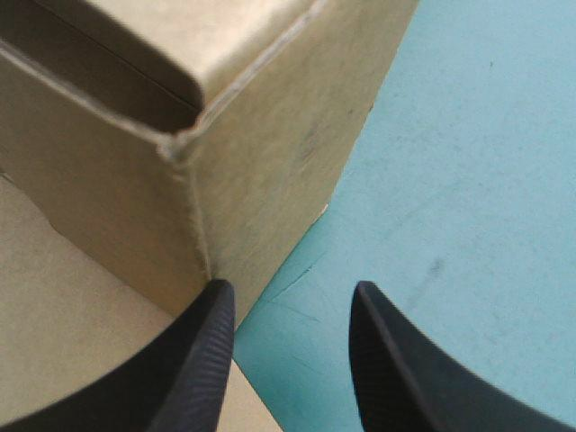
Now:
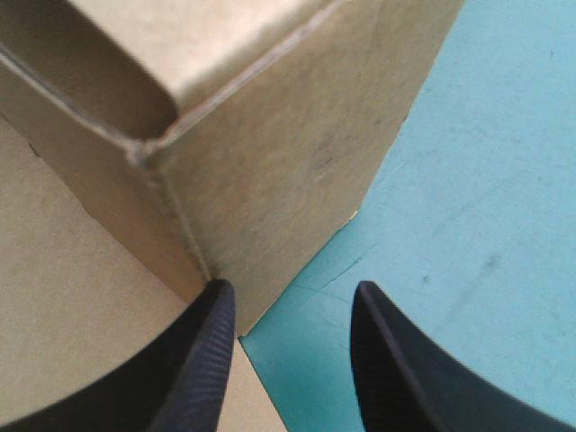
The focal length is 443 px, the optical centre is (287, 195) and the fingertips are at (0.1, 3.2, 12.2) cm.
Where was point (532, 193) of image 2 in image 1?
[473, 199]
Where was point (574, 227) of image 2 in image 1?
[512, 230]
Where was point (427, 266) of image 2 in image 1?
[374, 272]
